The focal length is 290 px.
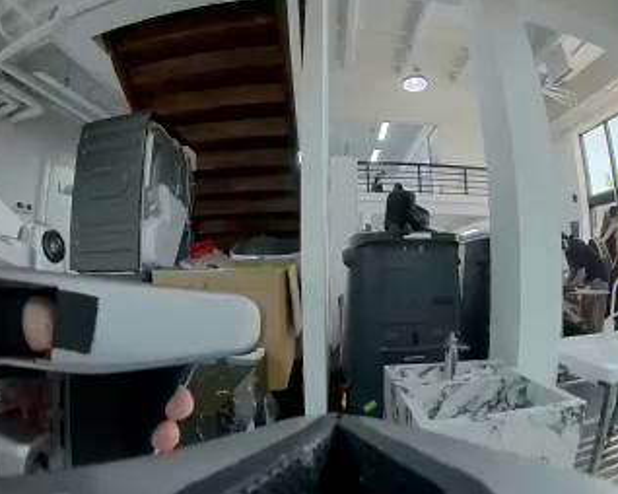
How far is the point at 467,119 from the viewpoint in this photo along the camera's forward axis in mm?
5656

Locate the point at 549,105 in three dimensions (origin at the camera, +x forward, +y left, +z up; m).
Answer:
(4.934, -5.111, 3.246)

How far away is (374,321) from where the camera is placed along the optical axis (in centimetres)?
125.8

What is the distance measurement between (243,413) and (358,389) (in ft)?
2.39

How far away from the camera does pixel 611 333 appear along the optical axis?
3.172 feet

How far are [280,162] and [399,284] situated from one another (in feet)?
5.09

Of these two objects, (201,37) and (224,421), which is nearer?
(224,421)

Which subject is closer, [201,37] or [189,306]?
[189,306]

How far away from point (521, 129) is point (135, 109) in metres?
2.46

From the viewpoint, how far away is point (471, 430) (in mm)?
492

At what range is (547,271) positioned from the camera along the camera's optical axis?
917mm

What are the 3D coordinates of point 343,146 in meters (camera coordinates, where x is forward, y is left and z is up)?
(6.230, -0.706, 2.182)

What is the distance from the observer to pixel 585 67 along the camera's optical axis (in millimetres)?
3810

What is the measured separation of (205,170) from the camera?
2.49 meters

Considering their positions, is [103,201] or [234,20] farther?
[234,20]

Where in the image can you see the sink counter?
(492,409)

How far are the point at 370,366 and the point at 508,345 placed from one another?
609mm

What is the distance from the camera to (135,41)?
5.436 ft
